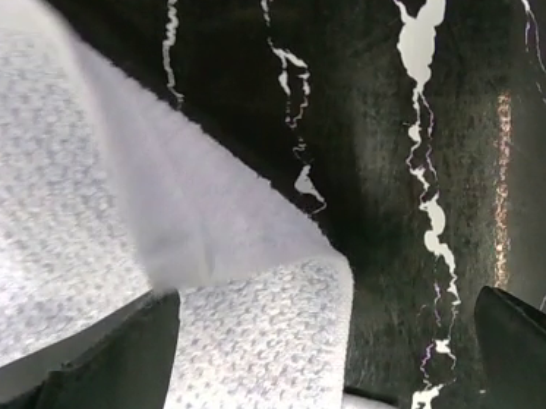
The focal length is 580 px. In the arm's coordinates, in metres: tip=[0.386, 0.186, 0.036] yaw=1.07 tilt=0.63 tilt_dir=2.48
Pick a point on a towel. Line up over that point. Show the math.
Towel: at (35, 192)
Where the gripper would land: (317, 274)
Offset right in the picture ≈ -0.077 m
Offset up in the picture ≈ 0.028 m
Picture right, in the arm's axes = (cos(yaw), sin(yaw)) = (cos(1.07), sin(1.07)) = (0.480, 0.877)
Picture up, in the arm's axes = (-sin(yaw), cos(yaw)) = (-0.877, 0.480)
Move = offset right × picture right + offset up × picture up = -0.077 × (0.480, 0.877) + 0.028 × (-0.877, 0.480) = (-0.062, -0.054) m
Goal = tip + move = (0.386, 0.186) + (-0.062, -0.054) = (0.324, 0.132) m
Distance to move = √((-0.062)² + (-0.054)²) = 0.082 m
Lined up before moving (within 0.02 m)? 0.082 ≥ 0.02, so no
